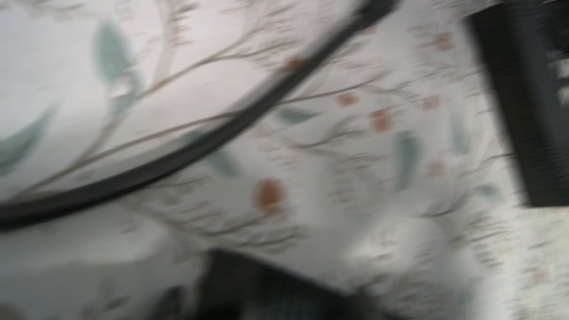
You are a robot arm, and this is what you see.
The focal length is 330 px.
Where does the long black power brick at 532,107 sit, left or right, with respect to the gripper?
Right!
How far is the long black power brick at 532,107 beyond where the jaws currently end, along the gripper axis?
14.5 centimetres ahead.
